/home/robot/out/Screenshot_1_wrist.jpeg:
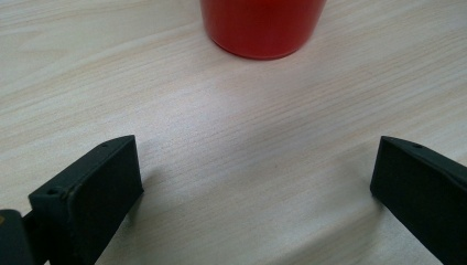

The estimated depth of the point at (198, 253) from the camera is 9 cm.
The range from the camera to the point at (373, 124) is 11 cm.
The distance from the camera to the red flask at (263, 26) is 11 cm.
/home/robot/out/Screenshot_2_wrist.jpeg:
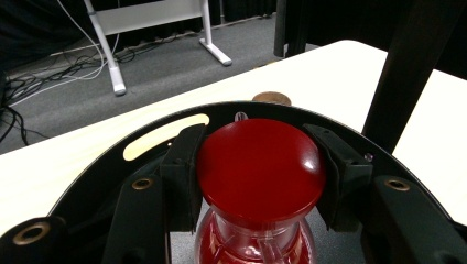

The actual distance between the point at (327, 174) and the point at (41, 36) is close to 212 cm.
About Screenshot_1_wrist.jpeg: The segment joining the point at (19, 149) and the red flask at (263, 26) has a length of 12 cm.
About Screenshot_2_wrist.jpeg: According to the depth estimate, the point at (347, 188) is 7 cm from the camera.
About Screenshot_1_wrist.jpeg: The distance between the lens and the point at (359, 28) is 14 cm.
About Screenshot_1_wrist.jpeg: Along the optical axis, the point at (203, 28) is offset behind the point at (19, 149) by 3 cm.
